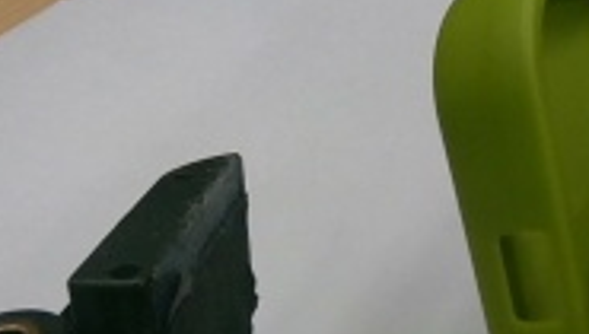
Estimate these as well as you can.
Pick the farther one: the surface at column 163, row 58 or the surface at column 552, row 256.
=> The surface at column 163, row 58
Judging by depth only, is the surface at column 514, row 71 nearer to the viewer than the surface at column 148, row 1?
=> Yes
Checking: how far is the surface at column 49, row 208 from my camera right now?
=> 31.2 cm
Could you estimate how far the surface at column 549, row 7 is from the camera?
=> 9.3 cm
How far from the surface at column 49, row 208 is the surface at column 300, row 284?
=> 12.0 cm
Where along the depth axis is the surface at column 300, row 284, counting from the camera?
=> 26.1 cm
